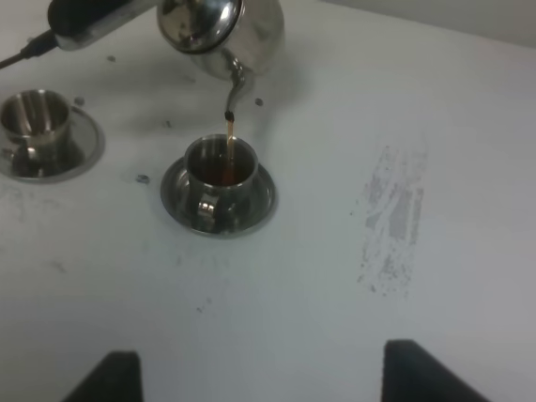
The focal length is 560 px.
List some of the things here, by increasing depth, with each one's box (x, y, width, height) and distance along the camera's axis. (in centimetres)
- metal cup: [184, 134, 74, 87], 45.8 cm
- metal saucer: [161, 158, 116, 80], 46.1 cm

